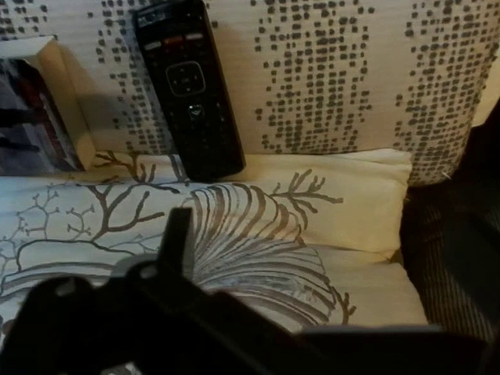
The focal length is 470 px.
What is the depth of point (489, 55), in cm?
39.7
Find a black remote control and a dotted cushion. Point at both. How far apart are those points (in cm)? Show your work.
Black remote control: pixel (172, 25), depth ≈ 32.4 cm
Dotted cushion: pixel (356, 16), depth ≈ 36.0 cm
Difference across the image ≈ 13.8 cm
Depth difference = 36.0 − 32.4 = 3.6 cm
Straight-line distance = √(difference across the image² + depth difference²) = √(13.8² + 3.6²) = 14.3 cm
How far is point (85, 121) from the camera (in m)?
0.388
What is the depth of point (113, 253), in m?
0.349
